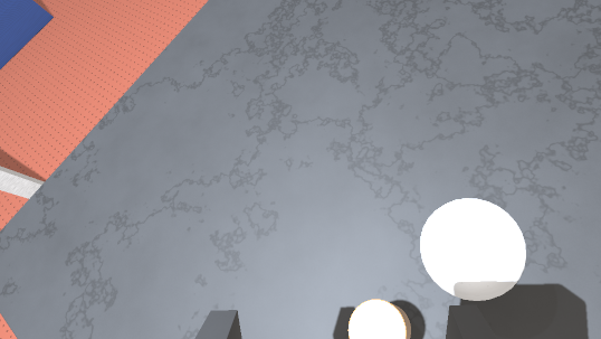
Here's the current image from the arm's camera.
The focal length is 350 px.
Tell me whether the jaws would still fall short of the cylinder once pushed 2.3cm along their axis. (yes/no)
yes
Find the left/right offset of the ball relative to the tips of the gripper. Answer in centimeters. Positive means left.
-6.5
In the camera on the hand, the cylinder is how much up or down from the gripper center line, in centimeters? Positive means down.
3.7
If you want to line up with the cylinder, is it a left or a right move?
right
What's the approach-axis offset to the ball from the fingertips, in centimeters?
5.1
